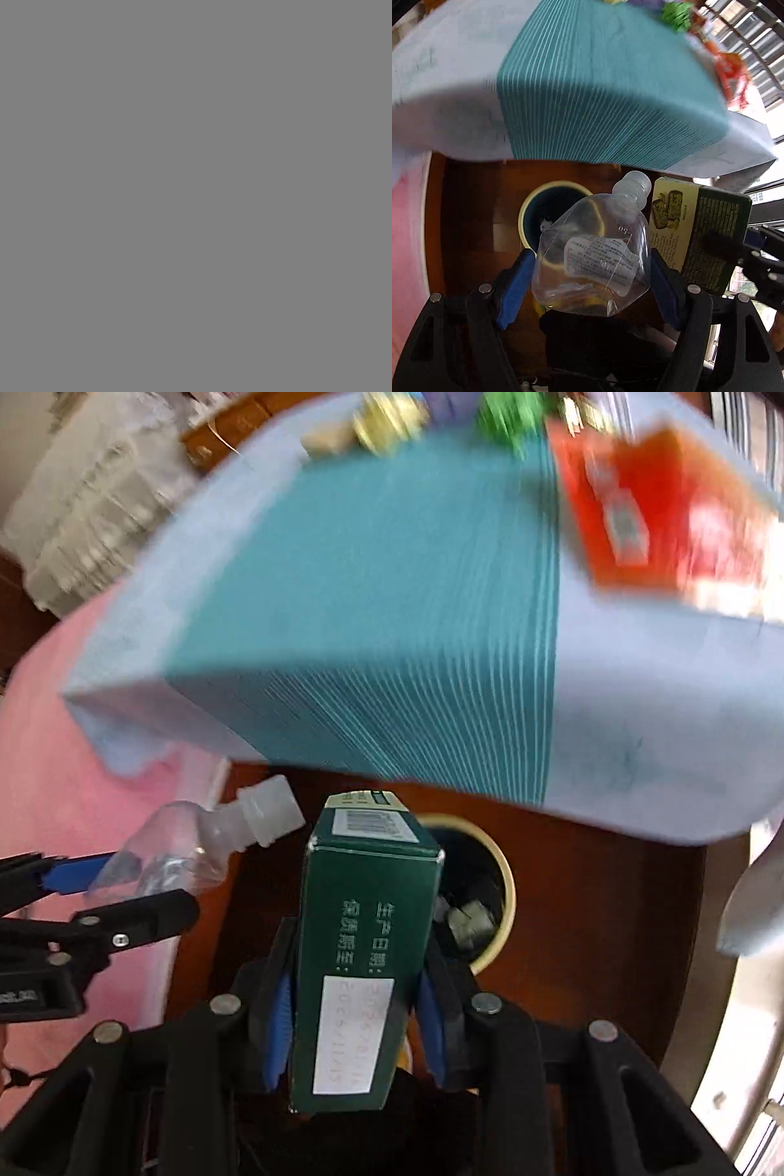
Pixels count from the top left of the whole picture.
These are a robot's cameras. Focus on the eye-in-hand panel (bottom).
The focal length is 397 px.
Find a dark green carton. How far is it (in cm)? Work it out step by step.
Pixel: (366, 949)
Opposite edges: (297, 947), (423, 964)
Size in pixels = √((423 − 297)² + (964 − 947)²) = 127 px
Real size ≈ 3.1 cm
Distance from the camera = focal length × real size ÷ size in pixels = 397 × 3.1 ÷ 127 = 9.7 cm
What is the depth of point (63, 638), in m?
0.872
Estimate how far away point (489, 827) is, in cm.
75.5
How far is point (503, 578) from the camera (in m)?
0.135
